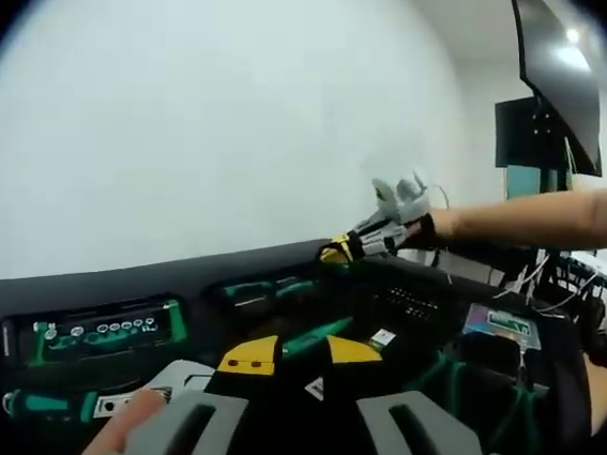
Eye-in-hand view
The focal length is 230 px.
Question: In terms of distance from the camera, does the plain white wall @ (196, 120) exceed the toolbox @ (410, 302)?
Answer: yes

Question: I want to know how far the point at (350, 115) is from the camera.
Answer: It's 0.632 m away.

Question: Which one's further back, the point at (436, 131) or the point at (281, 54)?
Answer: The point at (436, 131) sits farther back.

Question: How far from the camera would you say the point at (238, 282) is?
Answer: Around 0.276 m.

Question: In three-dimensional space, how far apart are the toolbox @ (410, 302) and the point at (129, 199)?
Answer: Roughly 0.491 m.

